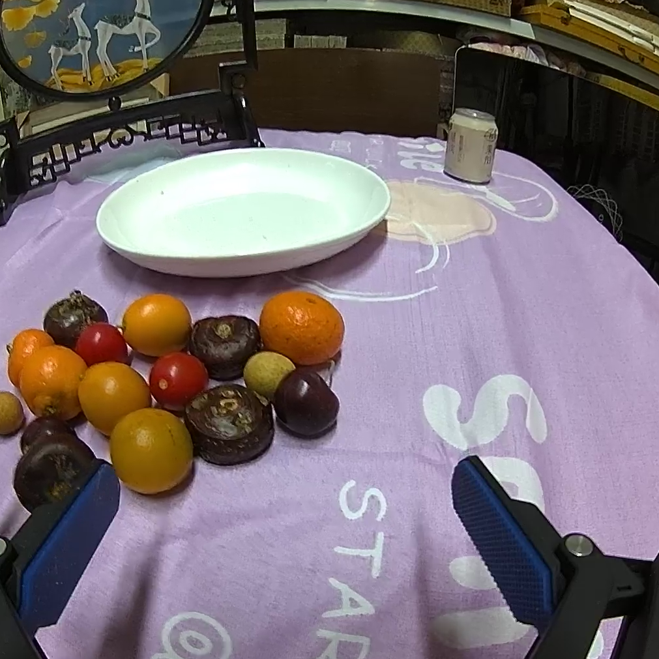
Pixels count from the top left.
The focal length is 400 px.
Give me the width of the dark round fruit located at (305,403), please. In mm, please. No need to be exact.

31 millimeters

How far away does the small yellow fruit located at (4,414) sit from the point where this was shot?
[A] 180 millimeters [B] 255 millimeters [C] 359 millimeters [D] 507 millimeters

[A] 180 millimeters

